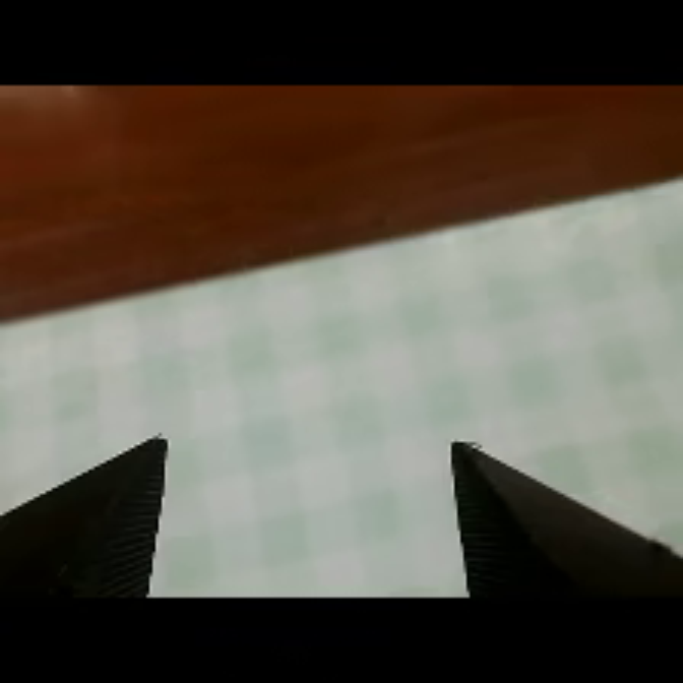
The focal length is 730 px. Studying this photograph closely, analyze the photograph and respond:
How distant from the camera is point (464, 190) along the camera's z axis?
2.193ft

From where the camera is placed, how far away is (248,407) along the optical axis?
2.050ft

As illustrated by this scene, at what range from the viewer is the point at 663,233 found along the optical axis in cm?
66.1

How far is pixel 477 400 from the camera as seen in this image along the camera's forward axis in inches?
24.41

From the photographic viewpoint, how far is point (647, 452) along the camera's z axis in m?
0.60

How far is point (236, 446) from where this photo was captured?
61.4 cm

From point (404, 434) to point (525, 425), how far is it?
4.02 inches

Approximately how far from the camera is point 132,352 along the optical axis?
0.65m

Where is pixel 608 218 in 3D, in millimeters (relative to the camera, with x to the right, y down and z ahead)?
(263, -123, 665)

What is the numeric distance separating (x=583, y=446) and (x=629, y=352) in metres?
0.10

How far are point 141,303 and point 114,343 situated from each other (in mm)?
43

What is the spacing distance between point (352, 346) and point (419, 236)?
121 mm

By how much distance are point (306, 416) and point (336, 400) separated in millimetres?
29

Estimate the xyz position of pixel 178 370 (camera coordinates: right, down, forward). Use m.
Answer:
(-0.122, 0.015, 0.638)

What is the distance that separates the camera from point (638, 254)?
65.7 centimetres

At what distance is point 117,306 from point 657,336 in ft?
1.56

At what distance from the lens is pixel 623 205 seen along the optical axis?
0.67 metres

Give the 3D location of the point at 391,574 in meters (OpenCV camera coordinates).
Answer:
(0.058, 0.174, 0.574)
